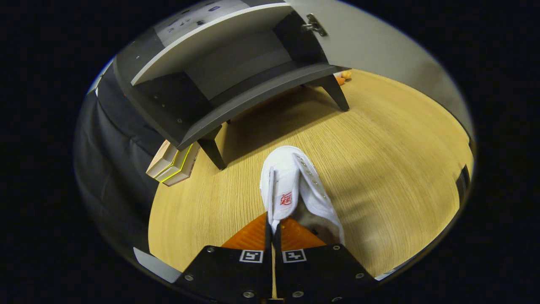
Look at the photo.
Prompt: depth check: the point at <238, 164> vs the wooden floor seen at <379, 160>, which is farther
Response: point at <238, 164>

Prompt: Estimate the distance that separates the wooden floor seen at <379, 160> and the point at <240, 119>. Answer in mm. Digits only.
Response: 430

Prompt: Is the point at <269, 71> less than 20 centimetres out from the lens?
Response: No

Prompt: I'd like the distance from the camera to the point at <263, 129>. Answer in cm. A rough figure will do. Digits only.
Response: 34

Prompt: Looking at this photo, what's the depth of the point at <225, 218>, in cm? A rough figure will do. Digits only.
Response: 21

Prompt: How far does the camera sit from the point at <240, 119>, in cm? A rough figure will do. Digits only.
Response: 45

